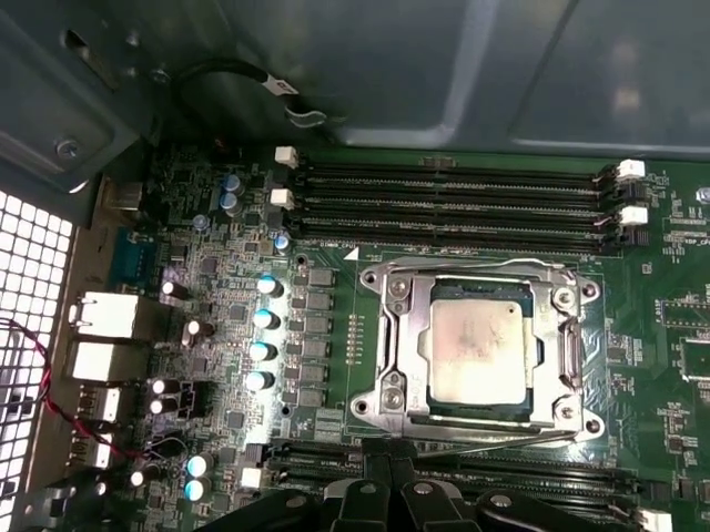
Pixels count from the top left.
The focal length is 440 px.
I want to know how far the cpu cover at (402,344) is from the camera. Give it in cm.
18.3 centimetres
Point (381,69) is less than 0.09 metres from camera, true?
no
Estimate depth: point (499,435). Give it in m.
0.178 metres
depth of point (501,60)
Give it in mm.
147 millimetres
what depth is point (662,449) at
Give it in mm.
174 millimetres
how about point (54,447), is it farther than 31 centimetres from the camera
no
